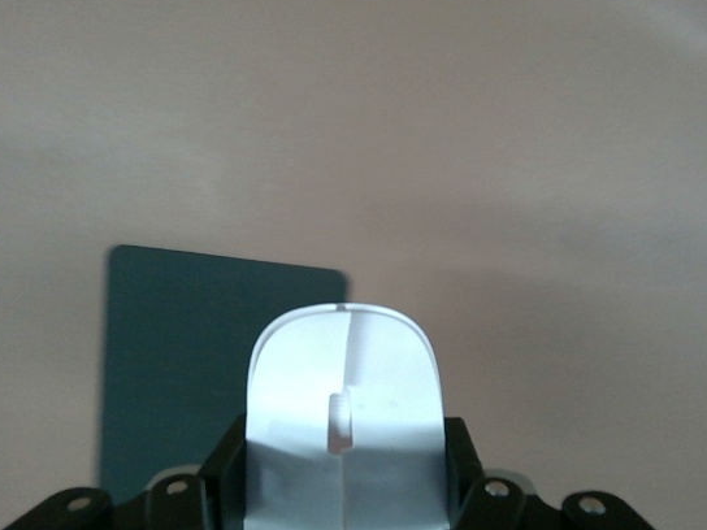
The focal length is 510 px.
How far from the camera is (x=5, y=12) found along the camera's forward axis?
1.053 feet

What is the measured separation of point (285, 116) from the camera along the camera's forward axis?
32.9cm

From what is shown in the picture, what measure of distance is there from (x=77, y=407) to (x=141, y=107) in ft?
0.69

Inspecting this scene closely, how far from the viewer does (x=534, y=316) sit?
0.35m

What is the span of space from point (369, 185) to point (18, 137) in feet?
0.74

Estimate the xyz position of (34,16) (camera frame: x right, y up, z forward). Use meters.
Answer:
(-0.197, 0.154, 0.321)

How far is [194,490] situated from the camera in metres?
0.11

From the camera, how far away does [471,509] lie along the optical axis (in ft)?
0.34

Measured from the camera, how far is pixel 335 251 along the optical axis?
34.1 cm

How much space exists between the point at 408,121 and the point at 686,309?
24.1 centimetres

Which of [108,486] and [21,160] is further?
[108,486]

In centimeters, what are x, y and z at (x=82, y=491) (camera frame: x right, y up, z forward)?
(-5.9, -5.0, 11.2)

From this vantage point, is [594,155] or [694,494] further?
[694,494]

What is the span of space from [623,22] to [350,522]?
1.135 feet

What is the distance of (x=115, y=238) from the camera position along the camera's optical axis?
34.0 cm

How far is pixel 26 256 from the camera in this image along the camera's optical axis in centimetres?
34.2
